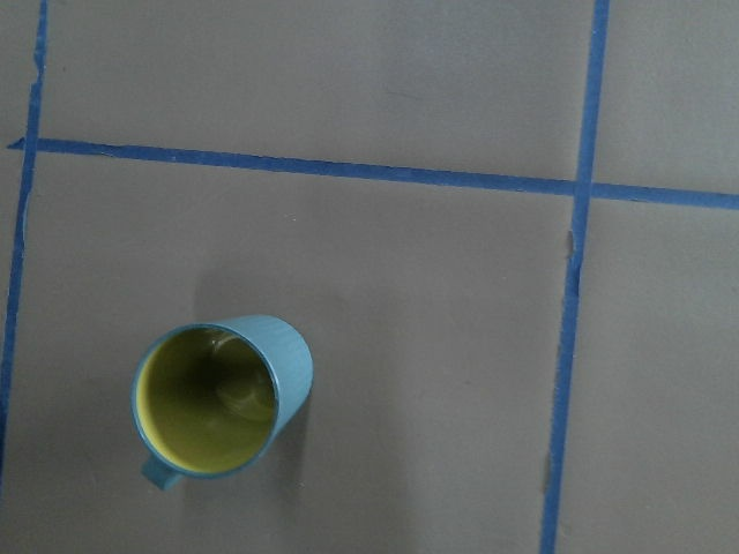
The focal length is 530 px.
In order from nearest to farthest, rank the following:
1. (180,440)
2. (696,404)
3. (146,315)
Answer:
1. (180,440)
2. (696,404)
3. (146,315)

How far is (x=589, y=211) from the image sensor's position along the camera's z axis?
35.7 cm

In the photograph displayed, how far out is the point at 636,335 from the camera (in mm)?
354

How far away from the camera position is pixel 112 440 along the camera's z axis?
38.9 centimetres

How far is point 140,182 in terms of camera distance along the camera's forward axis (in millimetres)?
390

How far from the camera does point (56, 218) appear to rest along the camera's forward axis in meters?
0.396

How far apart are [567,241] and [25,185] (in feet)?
1.297

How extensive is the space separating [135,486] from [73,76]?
30.6cm

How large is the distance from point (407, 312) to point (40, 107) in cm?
31.3

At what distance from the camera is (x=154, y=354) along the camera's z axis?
30.1cm

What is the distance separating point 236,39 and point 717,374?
40.1 cm

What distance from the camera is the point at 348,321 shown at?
37.3cm

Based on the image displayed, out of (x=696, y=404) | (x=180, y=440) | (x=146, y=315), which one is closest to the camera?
(x=180, y=440)

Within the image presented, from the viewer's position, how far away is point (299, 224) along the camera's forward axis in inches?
14.86

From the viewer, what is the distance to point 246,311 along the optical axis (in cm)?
38.1

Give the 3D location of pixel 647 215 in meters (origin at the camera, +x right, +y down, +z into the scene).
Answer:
(0.183, -0.040, 0.354)

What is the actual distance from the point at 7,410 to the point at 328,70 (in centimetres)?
34.5

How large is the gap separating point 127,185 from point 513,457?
335mm

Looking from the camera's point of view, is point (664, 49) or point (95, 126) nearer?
point (664, 49)

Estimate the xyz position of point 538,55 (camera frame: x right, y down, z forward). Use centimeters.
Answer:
(11.4, -14.9, 36.2)

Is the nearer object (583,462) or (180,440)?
(180,440)

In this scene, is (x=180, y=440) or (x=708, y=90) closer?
(x=180, y=440)

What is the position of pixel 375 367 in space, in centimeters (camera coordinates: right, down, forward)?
(0.3, 6.4, 37.1)
